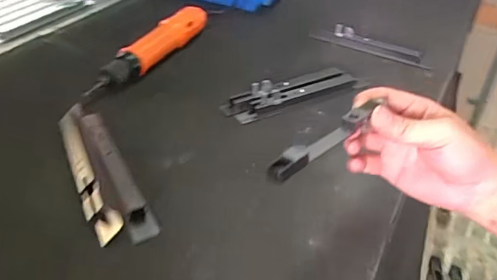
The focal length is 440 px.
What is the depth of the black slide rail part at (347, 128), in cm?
34.8
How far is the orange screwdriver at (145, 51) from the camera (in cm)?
65.9
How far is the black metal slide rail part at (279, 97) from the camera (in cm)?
61.5
